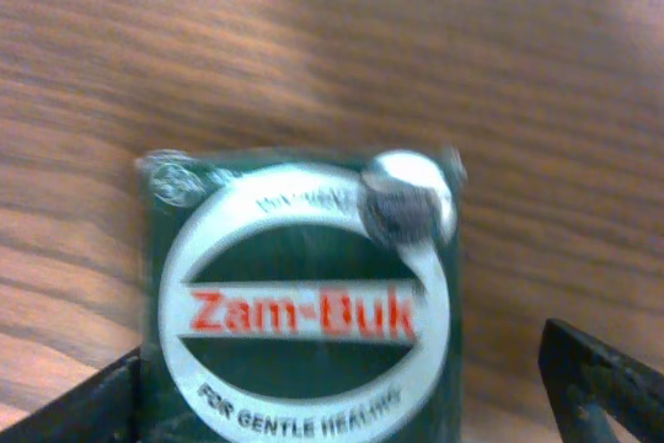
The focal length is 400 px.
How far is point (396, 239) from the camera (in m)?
0.078
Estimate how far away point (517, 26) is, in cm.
10.6
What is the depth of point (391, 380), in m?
0.076
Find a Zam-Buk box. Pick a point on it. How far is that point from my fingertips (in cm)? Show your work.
Where the fingertips would meet: pixel (346, 366), depth ≈ 9.5 cm
Zam-Buk box: pixel (303, 348), depth ≈ 7.7 cm
Forward = object depth − fingertip depth = 7.7 − 9.5 = -1.8 cm
Right of the fingertips ≈ -0.8 cm
Down from the fingertips ≈ -1.0 cm
Total distance = √(forward² + right² + down²) = √((-1.8)² + (-0.8)² + (-1.0)²) = 2.2 cm
